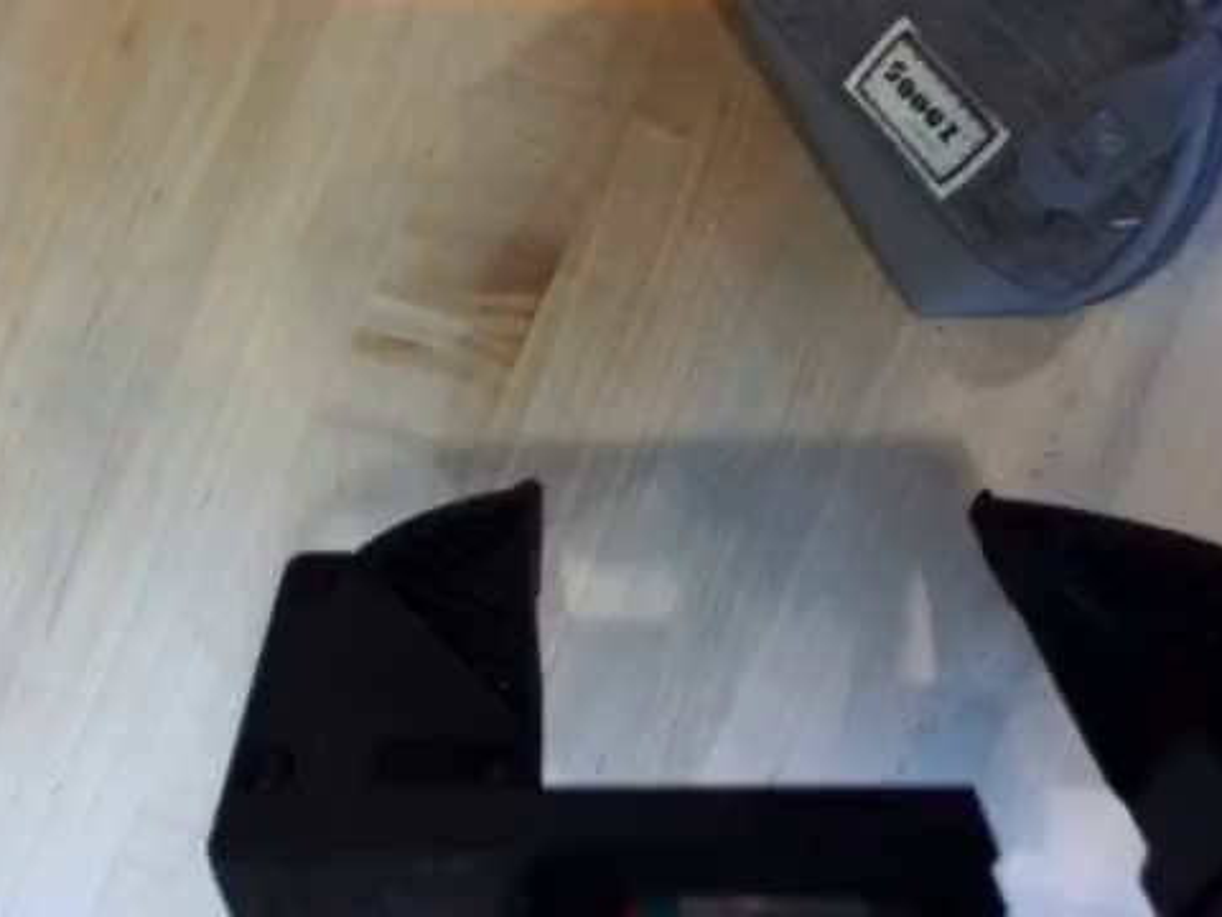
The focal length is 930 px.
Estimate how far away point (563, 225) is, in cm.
26.3
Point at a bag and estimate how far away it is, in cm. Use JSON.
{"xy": [1017, 123], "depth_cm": 19.6}
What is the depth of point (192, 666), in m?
0.26
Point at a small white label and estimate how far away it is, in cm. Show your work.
Position in the image: (943, 128)
Edges: (873, 51), (977, 170)
Size in the image = √((977 − 873)² + (170 − 51)²) = 158 px
Real size ≈ 3.5 cm
Distance = focal length × real size / size in the image = 930 × 3.5 / 158 = 20.6 cm
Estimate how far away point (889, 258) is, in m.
0.24
